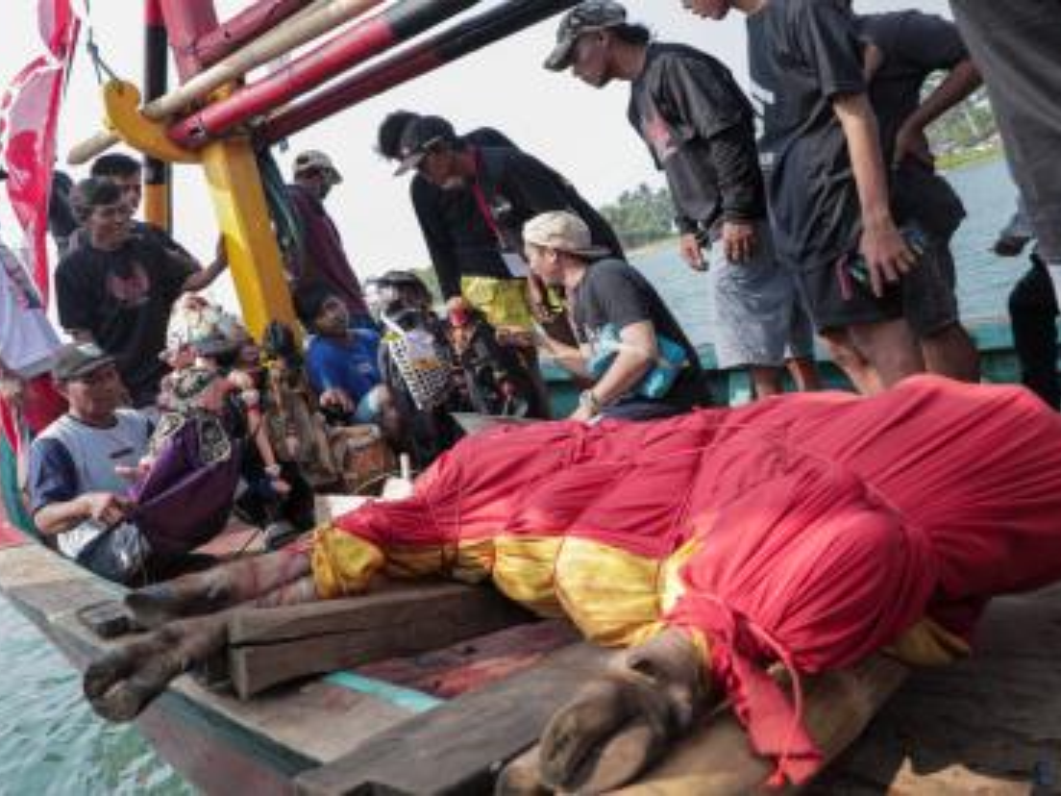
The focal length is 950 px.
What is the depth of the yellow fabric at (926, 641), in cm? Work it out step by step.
Edge pixels: (884, 649), (970, 649)
Actual size ≈ 14.4 cm
Apparent size = 970 - 884 = 86 px
Depth = focal length * actual size / apparent size = 950 * 14.4 / 86 = 159.1 cm
